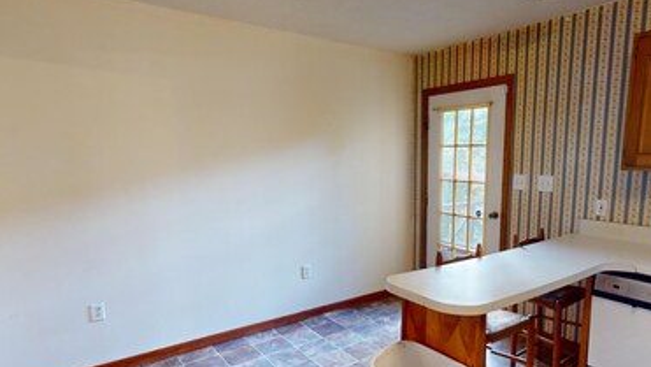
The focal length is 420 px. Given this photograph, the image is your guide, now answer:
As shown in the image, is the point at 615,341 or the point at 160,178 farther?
the point at 160,178

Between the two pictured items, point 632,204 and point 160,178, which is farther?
point 160,178

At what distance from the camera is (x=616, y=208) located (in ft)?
7.83

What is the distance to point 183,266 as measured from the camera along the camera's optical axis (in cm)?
307

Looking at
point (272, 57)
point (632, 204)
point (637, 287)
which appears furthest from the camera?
point (272, 57)

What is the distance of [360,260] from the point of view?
12.7 ft

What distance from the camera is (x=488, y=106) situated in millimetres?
3253

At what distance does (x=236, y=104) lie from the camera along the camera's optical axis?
321 centimetres

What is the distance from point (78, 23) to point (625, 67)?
320 cm

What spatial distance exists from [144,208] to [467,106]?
2.53m

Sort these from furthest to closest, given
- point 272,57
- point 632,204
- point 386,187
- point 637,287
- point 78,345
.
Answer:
point 386,187
point 272,57
point 78,345
point 632,204
point 637,287

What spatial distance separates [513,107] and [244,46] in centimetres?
201

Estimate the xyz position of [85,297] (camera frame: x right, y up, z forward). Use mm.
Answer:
(-1431, -719, 2792)

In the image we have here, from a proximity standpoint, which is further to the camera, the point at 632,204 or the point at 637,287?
the point at 632,204

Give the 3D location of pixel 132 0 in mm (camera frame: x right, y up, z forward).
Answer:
(-1113, 1076, 2876)

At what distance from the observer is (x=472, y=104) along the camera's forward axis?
3381 mm

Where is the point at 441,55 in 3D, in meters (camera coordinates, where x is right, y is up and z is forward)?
(1.07, 1.13, 3.74)

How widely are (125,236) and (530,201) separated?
2.79m

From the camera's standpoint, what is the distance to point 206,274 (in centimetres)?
316

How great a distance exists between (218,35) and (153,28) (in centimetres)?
40

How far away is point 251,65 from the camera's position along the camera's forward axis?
10.7 ft

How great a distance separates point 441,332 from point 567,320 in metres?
1.52

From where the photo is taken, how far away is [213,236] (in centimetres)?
317
